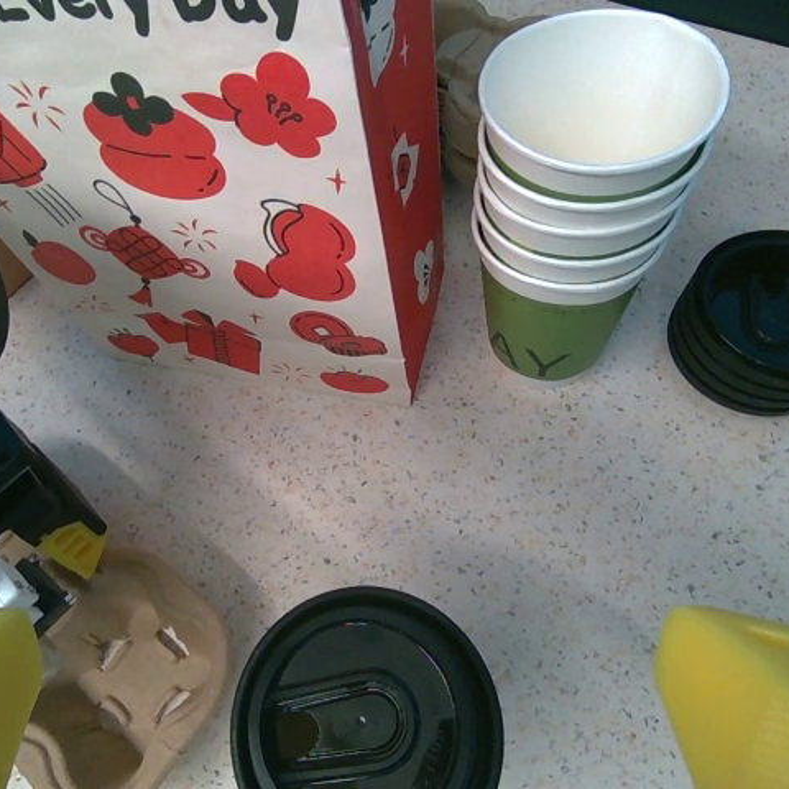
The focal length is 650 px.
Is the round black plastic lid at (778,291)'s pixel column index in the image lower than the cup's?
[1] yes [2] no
2
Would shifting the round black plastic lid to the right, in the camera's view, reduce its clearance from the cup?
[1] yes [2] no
2
